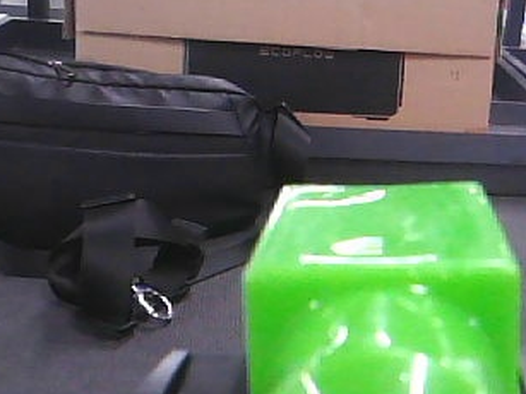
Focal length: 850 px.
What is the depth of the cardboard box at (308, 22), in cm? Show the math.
Physical size ≈ 44.7 cm
Edge pixels: (75, 4), (495, 38)
Apparent size = √((495 - 75)² + (38 - 4)²) = 421 px
Depth = focal length · physical size / apparent size = 850 · 44.7 / 421 = 90.2 cm
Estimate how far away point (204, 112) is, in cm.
78.6
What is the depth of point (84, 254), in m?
0.632
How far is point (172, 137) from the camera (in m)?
0.771
